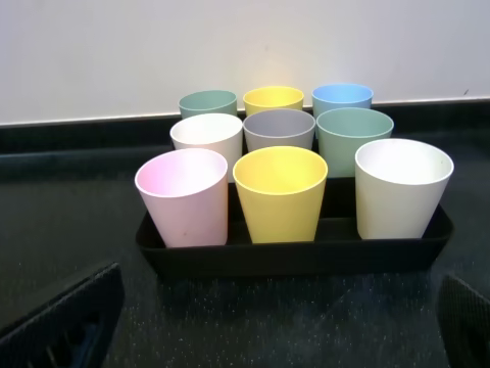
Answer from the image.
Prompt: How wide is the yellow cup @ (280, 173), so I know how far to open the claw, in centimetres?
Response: 6.6

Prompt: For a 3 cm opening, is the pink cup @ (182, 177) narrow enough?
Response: No

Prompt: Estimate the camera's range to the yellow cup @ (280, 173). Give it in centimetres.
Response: 30.5

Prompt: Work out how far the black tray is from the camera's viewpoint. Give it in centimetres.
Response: 27.1

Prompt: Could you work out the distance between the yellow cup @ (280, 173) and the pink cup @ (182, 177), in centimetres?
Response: 9.3

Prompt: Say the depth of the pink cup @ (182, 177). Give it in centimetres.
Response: 31.3

